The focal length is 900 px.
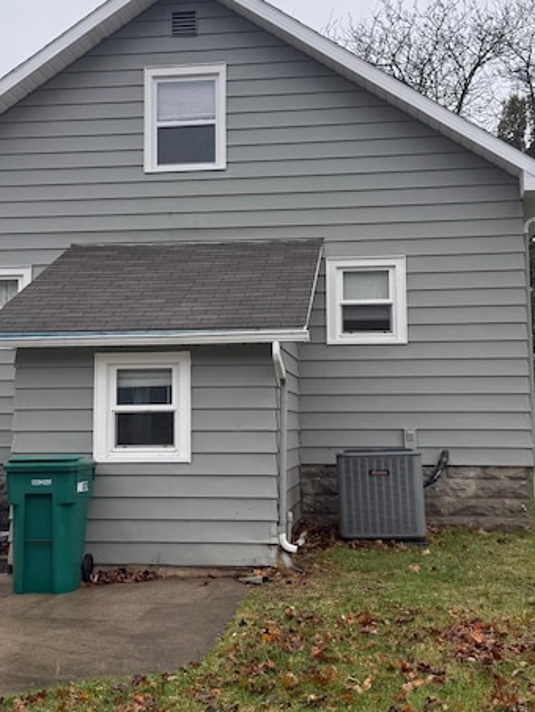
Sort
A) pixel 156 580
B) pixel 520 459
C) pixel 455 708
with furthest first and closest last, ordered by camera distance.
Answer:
pixel 520 459, pixel 156 580, pixel 455 708

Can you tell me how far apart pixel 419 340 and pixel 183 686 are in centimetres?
665

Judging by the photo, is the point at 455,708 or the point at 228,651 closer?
the point at 455,708

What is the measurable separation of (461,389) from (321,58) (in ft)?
14.8

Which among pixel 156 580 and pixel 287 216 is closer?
pixel 156 580

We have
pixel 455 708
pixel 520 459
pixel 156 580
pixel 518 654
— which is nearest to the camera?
pixel 455 708

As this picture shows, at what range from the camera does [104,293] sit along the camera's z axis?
9940 millimetres

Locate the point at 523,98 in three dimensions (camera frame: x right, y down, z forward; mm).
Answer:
(6967, -7045, 24501)

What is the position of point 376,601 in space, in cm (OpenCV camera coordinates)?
(90, 202, 755)

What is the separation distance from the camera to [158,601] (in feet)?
25.8

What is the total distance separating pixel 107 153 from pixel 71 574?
5.78 m

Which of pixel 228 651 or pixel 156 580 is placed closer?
pixel 228 651

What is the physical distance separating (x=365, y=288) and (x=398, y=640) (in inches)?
231

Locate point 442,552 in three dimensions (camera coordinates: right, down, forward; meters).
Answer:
(1.89, 2.11, 9.85)

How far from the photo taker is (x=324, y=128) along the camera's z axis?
1144 centimetres

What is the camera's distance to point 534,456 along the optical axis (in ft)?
37.6

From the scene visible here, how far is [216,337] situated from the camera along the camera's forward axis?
28.9 ft

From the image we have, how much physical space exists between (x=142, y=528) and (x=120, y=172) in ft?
16.1

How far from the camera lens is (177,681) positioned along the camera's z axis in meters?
5.53

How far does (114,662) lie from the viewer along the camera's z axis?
597 cm

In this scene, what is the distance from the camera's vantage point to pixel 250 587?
842 centimetres

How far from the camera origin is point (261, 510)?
9.07m

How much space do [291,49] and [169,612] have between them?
738cm
